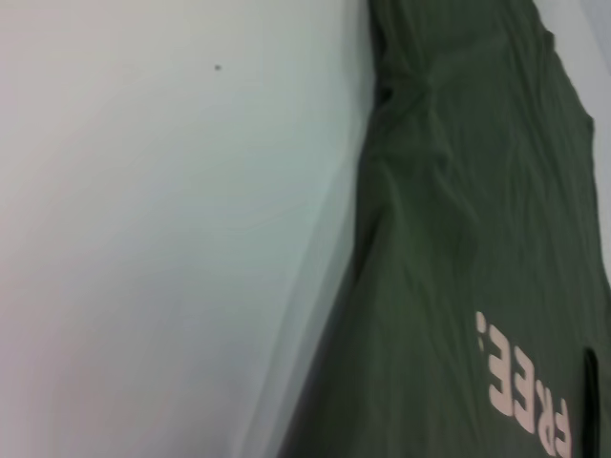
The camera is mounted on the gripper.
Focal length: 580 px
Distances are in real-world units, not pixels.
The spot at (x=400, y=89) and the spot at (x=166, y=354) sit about 19.7 cm from each other.
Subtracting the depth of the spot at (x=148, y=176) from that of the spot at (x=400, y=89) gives 12.0 cm.
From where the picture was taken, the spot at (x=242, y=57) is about 24.2 cm away.
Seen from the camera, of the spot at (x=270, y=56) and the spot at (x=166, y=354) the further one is the spot at (x=270, y=56).
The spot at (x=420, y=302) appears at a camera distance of 29.8 cm.
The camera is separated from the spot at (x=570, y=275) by 55.3 cm.
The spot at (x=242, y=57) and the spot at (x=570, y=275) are 43.3 cm apart.
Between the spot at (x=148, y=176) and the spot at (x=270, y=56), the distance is 9.8 cm.
